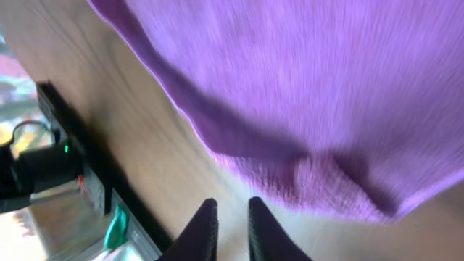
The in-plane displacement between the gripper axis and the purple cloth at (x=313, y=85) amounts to 44 mm to the right and 40 mm up.
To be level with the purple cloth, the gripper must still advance 52 mm.
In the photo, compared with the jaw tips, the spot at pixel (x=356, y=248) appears lower.
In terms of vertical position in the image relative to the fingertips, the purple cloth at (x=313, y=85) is further up.
